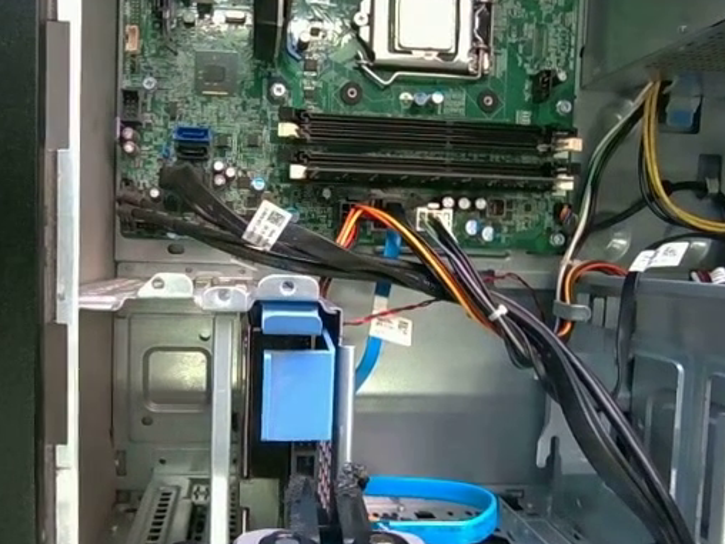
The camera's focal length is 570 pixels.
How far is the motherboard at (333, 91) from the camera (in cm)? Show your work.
True span ~ 24.3 cm
Endpoints: (120, 90), (574, 94)
Span in the image = sqrt((574 - 120)**2 + (94 - 90)**2) = 454 px
Distance = focal length * true span / span in the image = 570 * 24.3 / 454 = 30.5 cm
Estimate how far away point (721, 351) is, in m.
0.21
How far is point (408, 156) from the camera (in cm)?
29.7
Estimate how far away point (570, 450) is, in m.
0.28
